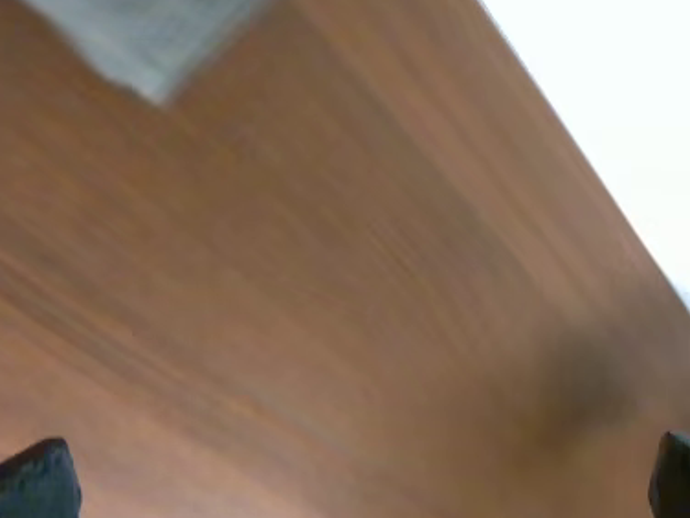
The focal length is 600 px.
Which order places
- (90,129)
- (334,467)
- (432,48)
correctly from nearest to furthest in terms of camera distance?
(90,129), (334,467), (432,48)

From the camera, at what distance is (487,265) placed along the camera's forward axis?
0.522 metres

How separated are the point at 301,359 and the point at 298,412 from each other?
3.8cm

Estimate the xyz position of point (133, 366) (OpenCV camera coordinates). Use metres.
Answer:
(-0.127, 0.065, 0.364)

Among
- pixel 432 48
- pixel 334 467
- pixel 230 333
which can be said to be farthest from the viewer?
pixel 432 48

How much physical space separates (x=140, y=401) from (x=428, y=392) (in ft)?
0.753

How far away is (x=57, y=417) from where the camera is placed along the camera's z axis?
34.2cm

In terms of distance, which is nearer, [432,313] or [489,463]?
[432,313]

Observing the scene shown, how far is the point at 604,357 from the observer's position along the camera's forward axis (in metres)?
0.617

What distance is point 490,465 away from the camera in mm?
528

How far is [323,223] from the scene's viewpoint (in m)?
0.434

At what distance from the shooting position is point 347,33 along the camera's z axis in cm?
44.2

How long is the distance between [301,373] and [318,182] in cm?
13.7

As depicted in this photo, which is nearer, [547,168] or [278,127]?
[278,127]

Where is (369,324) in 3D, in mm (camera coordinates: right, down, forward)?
(19, 50, 456)

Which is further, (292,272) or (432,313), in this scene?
(432,313)

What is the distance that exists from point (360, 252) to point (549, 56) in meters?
0.254

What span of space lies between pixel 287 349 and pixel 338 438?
82mm

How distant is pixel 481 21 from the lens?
0.514m

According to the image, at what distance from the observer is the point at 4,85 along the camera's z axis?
327mm

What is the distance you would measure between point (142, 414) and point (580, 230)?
0.444 metres

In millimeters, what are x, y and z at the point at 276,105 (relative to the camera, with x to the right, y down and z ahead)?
(-47, -105, 412)

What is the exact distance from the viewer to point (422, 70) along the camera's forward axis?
0.480 meters
